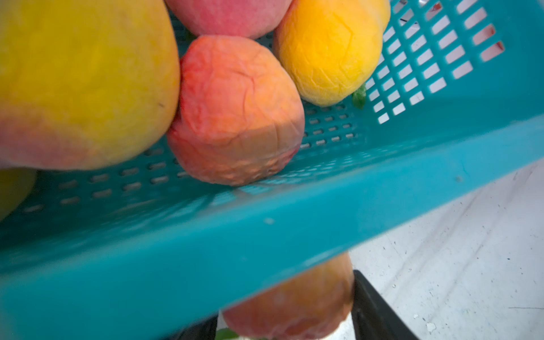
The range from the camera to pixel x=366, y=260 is 0.145 m.
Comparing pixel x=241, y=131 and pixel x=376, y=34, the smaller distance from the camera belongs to pixel x=241, y=131.
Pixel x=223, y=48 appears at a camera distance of 0.072 m.
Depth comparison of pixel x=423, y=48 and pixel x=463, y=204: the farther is pixel x=463, y=204.
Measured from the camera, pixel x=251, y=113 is 0.074 m away.
